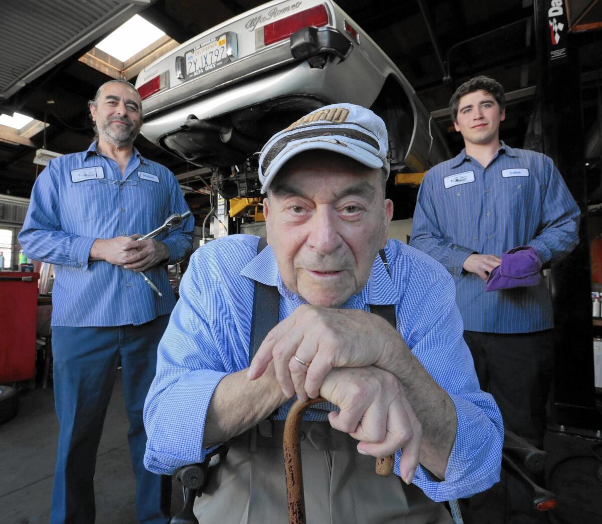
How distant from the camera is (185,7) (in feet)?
11.2

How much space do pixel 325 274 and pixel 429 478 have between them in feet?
1.55

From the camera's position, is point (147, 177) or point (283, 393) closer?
point (283, 393)

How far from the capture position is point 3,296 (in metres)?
3.20

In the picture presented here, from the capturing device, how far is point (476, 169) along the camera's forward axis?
166cm

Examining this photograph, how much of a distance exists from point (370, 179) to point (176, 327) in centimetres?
57

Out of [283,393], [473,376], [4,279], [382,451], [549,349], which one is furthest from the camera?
[4,279]

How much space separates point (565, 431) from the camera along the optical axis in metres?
2.45

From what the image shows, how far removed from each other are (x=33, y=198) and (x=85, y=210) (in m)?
0.24

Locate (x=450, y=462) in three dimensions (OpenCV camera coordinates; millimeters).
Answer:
(300, 401, 696)

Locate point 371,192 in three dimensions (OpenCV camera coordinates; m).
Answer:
(0.15, -0.15, 0.75)

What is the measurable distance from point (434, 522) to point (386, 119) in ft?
8.79

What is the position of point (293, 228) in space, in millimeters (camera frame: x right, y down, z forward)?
(-17, -72, 739)

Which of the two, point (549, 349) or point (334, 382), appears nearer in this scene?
point (334, 382)

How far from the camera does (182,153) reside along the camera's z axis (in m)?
2.60

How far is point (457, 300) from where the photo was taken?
5.29ft

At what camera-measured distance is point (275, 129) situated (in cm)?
237

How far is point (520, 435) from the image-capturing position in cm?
144

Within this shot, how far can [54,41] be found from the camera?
2725 millimetres

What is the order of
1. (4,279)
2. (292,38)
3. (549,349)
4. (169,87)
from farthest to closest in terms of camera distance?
(4,279) → (169,87) → (292,38) → (549,349)

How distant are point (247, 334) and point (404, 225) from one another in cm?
364

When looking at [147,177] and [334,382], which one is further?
[147,177]

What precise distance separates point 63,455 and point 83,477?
0.40ft
